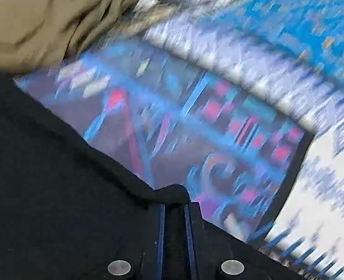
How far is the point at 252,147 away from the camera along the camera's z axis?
163 millimetres

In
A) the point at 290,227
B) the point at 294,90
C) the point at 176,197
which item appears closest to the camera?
the point at 176,197

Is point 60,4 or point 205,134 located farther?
point 60,4

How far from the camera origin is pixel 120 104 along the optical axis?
166 mm

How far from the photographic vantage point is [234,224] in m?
0.15

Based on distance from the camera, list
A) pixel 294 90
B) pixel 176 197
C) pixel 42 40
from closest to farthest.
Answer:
pixel 176 197
pixel 294 90
pixel 42 40

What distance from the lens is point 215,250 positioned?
0.287 ft

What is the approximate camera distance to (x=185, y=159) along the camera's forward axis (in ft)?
0.52

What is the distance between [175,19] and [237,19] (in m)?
0.06

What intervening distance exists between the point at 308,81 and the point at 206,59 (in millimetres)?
74

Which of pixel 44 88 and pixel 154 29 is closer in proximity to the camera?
pixel 44 88

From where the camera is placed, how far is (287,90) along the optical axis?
17.7 cm

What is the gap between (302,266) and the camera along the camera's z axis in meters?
0.14

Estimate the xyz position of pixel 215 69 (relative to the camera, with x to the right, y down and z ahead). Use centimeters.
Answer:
(2.7, -4.4, 17.7)

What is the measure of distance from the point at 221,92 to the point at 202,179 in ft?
0.18

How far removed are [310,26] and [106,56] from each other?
0.19 meters

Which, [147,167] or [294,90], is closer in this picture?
[147,167]

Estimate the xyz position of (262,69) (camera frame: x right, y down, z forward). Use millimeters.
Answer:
(60, -46, 181)

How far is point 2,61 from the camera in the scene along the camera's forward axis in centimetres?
22.5

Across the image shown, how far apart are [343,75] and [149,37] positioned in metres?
0.15

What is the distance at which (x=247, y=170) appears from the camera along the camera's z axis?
15.9 cm

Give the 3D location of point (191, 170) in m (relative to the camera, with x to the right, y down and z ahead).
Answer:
(0.011, 0.017, 0.158)

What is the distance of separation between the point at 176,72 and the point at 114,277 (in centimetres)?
13.1
